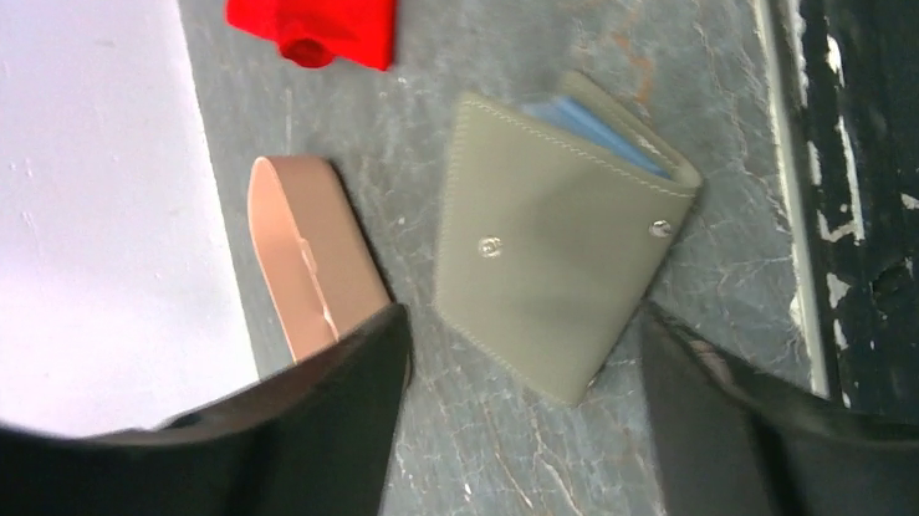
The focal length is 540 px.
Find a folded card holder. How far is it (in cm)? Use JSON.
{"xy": [554, 264], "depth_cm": 18.9}
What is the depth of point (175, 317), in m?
0.668
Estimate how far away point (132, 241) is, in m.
0.645
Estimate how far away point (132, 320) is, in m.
0.641
